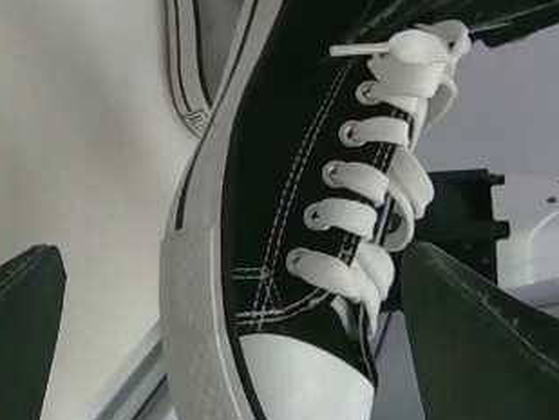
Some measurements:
> Does the spot at <122, 391> sit beyond the 0.5 m mark from the camera? Return a boolean.
false
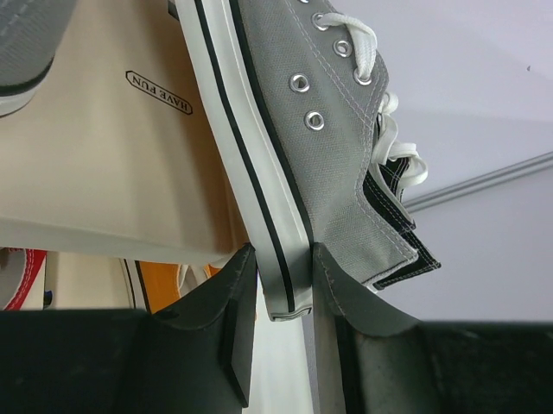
> Does the spot at <518, 210> sit beyond the 1.6 m mark from the camera? Return a boolean.
false
